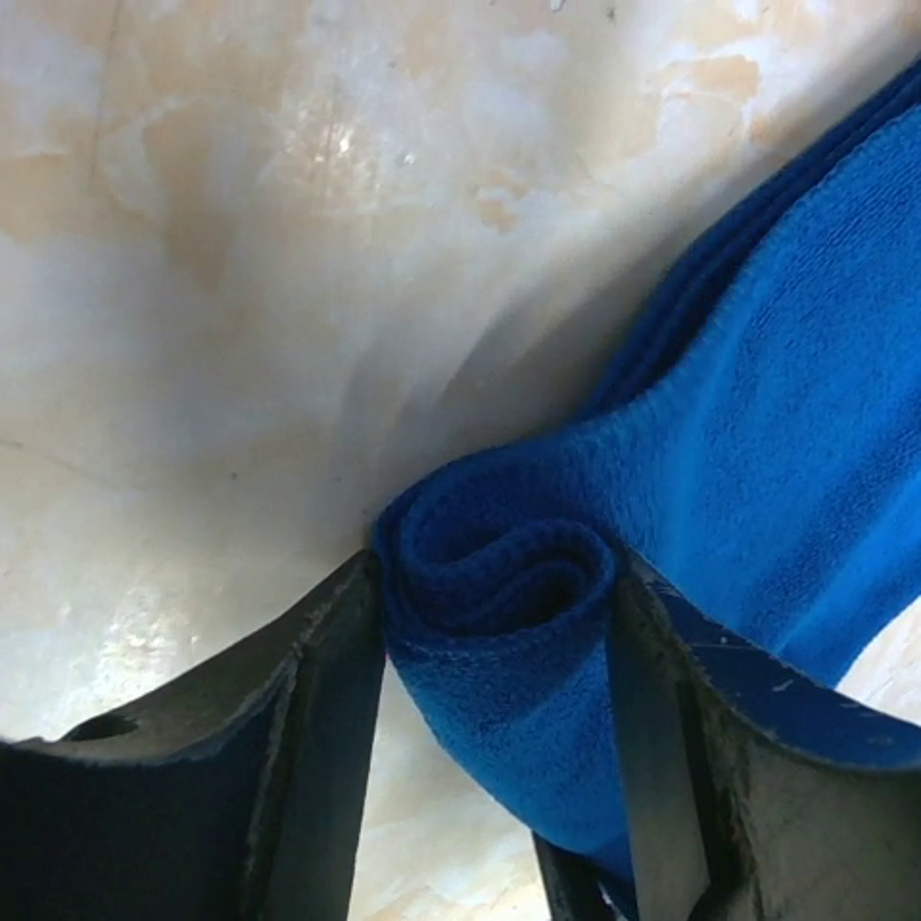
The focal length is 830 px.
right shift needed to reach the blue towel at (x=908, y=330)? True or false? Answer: true
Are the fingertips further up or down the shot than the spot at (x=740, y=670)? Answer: up
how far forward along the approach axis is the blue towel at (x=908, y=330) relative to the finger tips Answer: 5 centimeters
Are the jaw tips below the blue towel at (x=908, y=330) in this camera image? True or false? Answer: true
